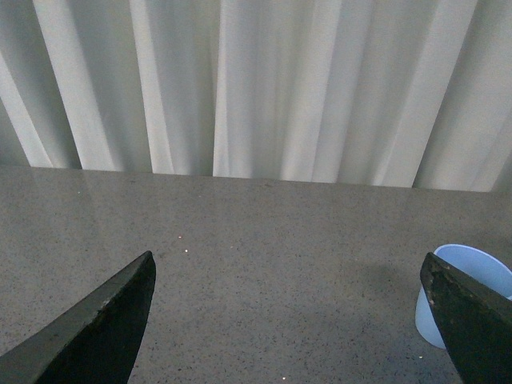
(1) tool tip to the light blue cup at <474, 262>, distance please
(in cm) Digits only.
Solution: 35.0
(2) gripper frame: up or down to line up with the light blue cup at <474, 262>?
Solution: down
